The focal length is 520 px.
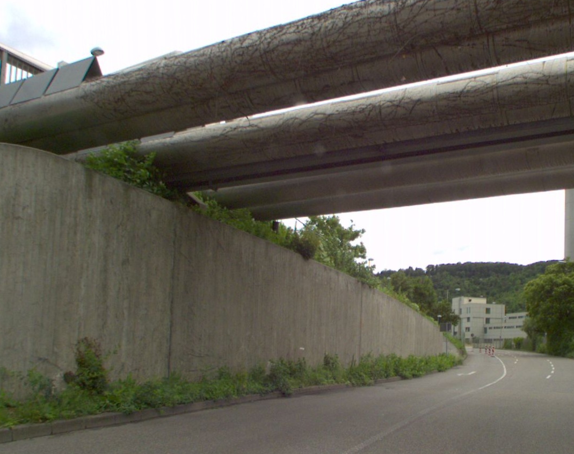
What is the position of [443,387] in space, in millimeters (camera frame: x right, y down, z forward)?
(4794, 4759, 14834)

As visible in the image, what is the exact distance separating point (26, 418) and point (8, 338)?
5.96 feet

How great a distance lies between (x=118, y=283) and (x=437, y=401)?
22.8 feet

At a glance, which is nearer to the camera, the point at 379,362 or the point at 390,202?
the point at 390,202

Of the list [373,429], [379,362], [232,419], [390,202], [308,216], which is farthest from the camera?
[379,362]

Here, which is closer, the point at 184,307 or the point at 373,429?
the point at 373,429

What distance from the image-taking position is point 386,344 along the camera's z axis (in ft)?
74.2

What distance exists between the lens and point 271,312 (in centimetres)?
1447

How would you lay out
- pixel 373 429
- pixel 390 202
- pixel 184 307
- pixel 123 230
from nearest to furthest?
pixel 373 429
pixel 123 230
pixel 184 307
pixel 390 202

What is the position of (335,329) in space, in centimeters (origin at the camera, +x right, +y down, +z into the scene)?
(176, 349, 1772)

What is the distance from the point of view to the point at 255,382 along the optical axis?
12.1 meters

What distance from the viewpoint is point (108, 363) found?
9998 millimetres

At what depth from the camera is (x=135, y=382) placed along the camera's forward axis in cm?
1003

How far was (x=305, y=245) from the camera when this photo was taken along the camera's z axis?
53.8 ft

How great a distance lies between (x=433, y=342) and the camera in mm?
35565

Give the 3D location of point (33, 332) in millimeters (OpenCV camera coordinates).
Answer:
(-4055, 1739, 8996)

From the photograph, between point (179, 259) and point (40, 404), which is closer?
point (40, 404)

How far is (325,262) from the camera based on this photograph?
17.9 meters

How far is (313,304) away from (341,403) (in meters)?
6.30

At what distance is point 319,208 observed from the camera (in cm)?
1532

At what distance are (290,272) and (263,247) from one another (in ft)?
4.77

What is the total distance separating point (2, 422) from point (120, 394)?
2.07 metres

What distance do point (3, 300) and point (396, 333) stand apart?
1851 centimetres
